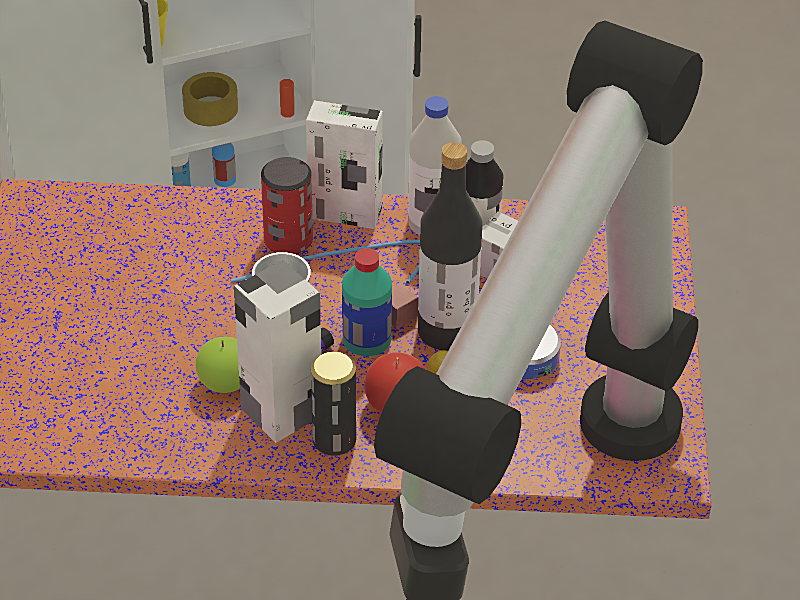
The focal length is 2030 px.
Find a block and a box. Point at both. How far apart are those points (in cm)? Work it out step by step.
Block: pixel (403, 305), depth ≈ 258.7 cm
Box: pixel (345, 163), depth ≈ 267.1 cm
Difference in the image plane ≈ 20.2 cm
Depth difference = 267.1 − 258.7 = 8.4 cm
Straight-line distance = √(difference in the image plane² + depth difference²) = √(20.2² + 8.4²) = 21.9 cm
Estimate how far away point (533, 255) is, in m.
1.88
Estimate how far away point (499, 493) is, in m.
2.41
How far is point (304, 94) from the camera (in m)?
3.86
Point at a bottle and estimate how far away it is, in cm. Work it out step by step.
Pixel: (448, 254)
Edges: (420, 244), (480, 248)
Span in the image = √((480 − 420)² + (248 − 244)²) = 60 px
Physical span ≈ 7.3 cm
Depth = focal length × physical span / span in the image = 2030 × 7.3 / 60 = 247.0 cm
